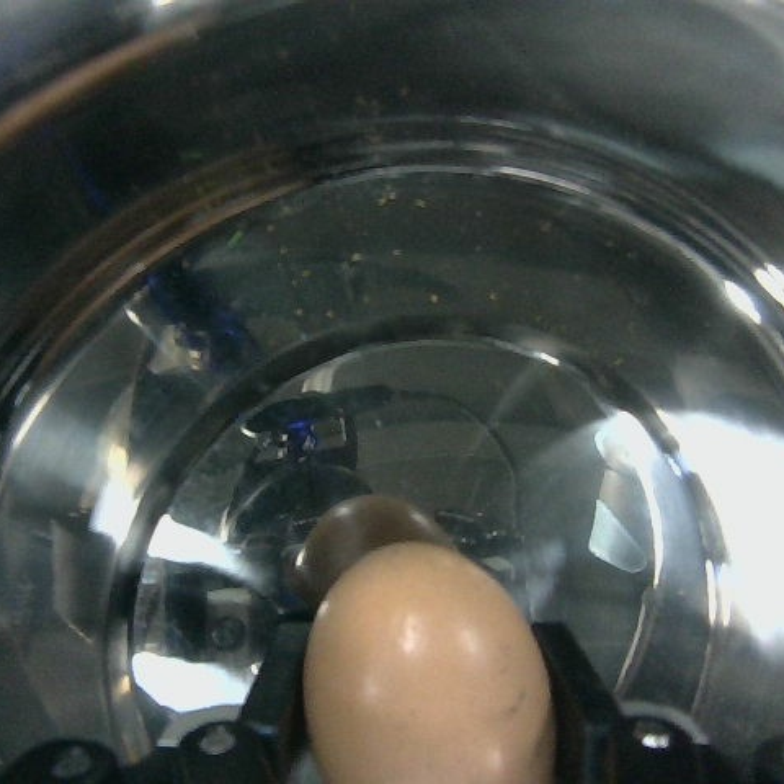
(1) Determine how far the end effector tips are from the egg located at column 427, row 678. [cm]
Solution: About 2.6 centimetres.
